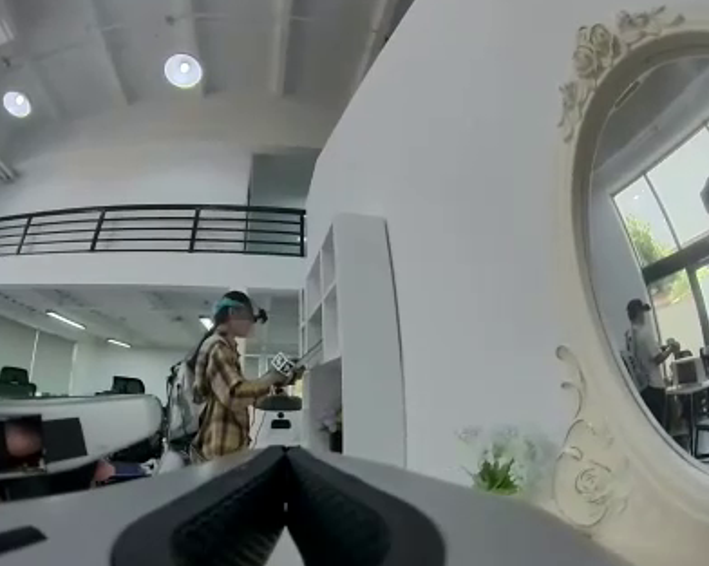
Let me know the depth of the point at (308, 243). around 317.5 cm
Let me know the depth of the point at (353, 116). around 181.3 cm
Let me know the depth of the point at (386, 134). around 129.0 cm
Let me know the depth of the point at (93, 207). around 277.7 cm
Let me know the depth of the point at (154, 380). around 447.9 cm
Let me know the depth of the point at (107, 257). around 259.3 cm
